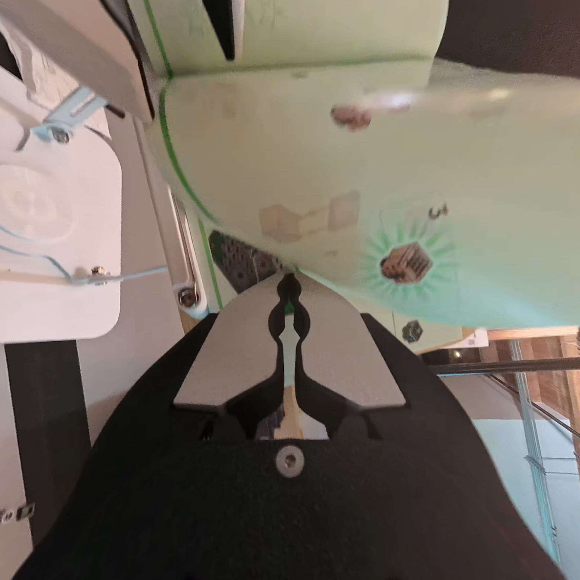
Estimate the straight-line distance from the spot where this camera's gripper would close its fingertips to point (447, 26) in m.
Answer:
0.194

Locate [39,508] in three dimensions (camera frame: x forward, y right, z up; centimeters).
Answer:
(19.2, -19.7, -17.2)

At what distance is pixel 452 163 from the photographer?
0.272 feet

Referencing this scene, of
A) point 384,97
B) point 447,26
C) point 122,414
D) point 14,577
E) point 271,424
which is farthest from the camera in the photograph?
point 271,424

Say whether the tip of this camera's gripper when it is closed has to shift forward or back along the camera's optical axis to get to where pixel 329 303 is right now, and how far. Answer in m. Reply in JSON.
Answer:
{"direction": "back", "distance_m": 0.043}

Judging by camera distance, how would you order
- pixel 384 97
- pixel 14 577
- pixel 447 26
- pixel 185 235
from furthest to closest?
pixel 447 26 → pixel 185 235 → pixel 384 97 → pixel 14 577

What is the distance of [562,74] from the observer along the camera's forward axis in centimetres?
17.8

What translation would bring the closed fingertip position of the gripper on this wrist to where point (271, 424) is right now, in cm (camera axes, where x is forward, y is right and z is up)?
(10.1, -1.9, -14.4)

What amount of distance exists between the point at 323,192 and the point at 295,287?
0.146 feet

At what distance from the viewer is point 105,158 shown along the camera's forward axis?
0.282 meters

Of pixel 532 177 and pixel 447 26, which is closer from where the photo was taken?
pixel 532 177

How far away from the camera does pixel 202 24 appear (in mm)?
127

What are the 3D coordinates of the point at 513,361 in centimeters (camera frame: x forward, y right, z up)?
(105.3, 96.6, -31.0)

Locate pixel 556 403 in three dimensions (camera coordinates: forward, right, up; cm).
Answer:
(351.7, 385.3, -163.5)

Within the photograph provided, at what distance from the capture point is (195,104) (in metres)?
0.092

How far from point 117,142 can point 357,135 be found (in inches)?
13.80

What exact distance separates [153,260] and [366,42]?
31.6cm

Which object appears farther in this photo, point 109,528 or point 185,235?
point 185,235

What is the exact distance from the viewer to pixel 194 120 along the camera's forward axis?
90 mm

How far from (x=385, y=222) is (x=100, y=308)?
0.945ft

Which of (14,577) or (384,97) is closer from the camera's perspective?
(14,577)

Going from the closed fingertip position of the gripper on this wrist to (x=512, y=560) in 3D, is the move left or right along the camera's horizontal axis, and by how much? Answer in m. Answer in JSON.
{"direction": "right", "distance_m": 0.035}

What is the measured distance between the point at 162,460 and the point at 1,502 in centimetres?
24.7

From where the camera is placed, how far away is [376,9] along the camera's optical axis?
0.466 ft

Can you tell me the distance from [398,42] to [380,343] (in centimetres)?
18.8

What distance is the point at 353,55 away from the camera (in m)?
0.149

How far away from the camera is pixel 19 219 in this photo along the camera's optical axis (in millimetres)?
196
